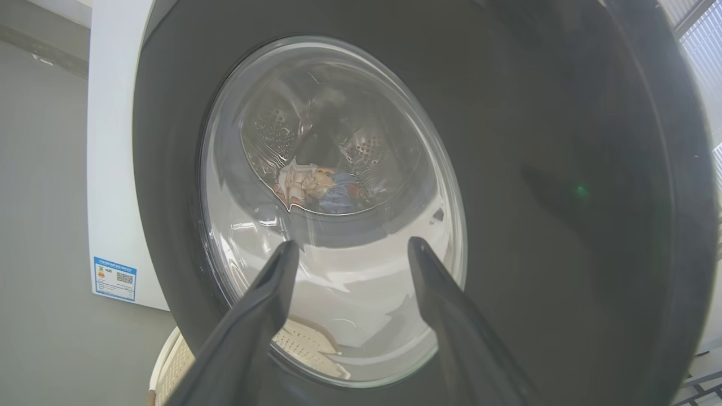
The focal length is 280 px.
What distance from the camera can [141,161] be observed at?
28.9 centimetres

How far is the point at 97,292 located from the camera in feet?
1.569

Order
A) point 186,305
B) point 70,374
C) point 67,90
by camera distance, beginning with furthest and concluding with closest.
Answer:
point 67,90 → point 70,374 → point 186,305

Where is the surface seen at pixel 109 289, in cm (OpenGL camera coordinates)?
(-44.8, -17.2, -47.4)

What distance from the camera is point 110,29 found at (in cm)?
25.2

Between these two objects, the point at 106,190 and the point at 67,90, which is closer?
the point at 106,190

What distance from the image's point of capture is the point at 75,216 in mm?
570

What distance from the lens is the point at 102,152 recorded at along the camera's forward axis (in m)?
0.324

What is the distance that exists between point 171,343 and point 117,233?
18.2 cm

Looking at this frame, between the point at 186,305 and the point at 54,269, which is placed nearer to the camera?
the point at 186,305

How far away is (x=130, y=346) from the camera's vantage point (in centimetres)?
46.2

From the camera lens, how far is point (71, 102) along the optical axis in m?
0.772

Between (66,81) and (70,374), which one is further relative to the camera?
(66,81)

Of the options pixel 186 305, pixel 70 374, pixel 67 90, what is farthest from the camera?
pixel 67 90

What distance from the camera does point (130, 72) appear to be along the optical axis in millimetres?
272

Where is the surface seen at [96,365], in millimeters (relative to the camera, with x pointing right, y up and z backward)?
(-425, -279, -417)

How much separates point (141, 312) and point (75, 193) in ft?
1.120

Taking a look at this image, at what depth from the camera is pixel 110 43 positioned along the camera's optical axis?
0.851 feet

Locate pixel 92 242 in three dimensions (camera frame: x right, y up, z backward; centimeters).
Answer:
(-41.1, -7.5, -40.6)

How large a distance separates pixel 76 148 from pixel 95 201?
1.705ft

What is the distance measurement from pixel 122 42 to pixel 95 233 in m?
0.297

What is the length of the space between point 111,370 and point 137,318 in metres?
0.093

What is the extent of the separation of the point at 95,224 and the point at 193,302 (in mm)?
224
